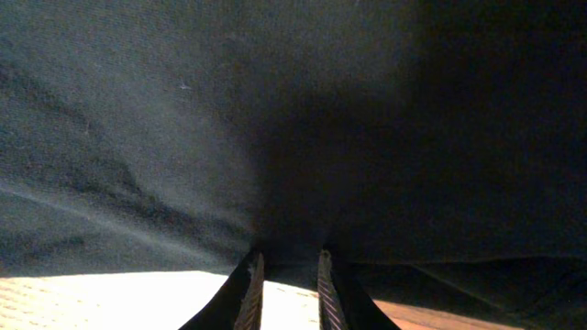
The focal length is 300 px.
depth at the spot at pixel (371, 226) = 8.7 centimetres
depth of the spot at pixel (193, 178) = 8.7 centimetres
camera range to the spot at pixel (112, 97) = 8.3 centimetres
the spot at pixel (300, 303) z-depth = 10.0 centimetres
